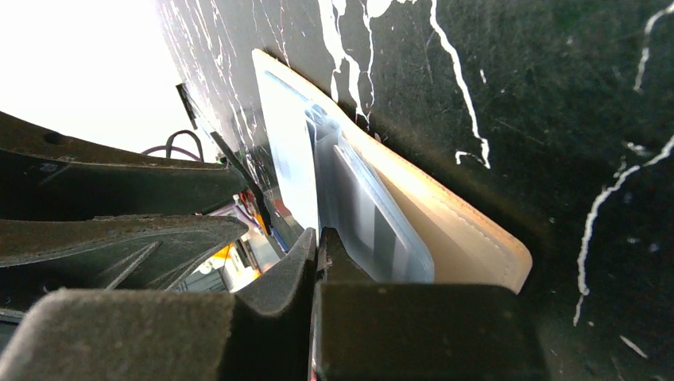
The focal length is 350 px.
Input: Work out how far pixel x=39, y=73 is from pixel x=431, y=253. (Unit: mm)
Output: 684 mm
Input: Work out how far pixel x=159, y=57 is from pixel x=288, y=44. (Unit: mm)
Output: 574 mm
Input: Work out how far pixel x=469, y=271 is from pixel x=471, y=112. (Unit: mm)
Output: 43 mm
Input: Is pixel x=288, y=44 nearer the camera than pixel x=469, y=271, or is it the reverse?
Output: Pixel x=469, y=271
